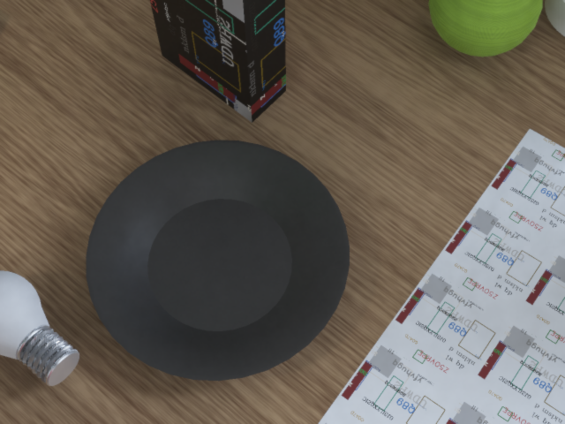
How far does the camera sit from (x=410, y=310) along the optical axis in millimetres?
526

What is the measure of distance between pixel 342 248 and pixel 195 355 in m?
0.11

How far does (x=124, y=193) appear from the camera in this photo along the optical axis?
1.789 ft

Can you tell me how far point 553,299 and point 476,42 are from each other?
18.2 cm

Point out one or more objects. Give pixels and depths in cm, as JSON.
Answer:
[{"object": "bulb", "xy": [32, 332], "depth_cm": 48.4}]

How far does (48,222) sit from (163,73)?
0.455 ft

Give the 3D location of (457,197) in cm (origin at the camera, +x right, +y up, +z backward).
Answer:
(11.7, 1.0, -56.3)

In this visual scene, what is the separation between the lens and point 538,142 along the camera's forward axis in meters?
0.58

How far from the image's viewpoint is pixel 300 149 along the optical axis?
58.1 cm

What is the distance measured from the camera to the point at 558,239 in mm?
547

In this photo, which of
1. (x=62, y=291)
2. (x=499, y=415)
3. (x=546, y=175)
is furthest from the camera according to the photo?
(x=546, y=175)

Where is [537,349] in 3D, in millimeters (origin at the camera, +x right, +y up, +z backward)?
(156, -84, -514)

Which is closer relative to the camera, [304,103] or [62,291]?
[62,291]

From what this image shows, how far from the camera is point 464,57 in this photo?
2.021 feet

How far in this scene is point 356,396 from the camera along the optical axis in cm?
50.2

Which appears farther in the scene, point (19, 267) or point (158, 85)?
point (158, 85)

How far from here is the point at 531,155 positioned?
577 millimetres

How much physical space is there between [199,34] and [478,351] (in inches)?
10.54
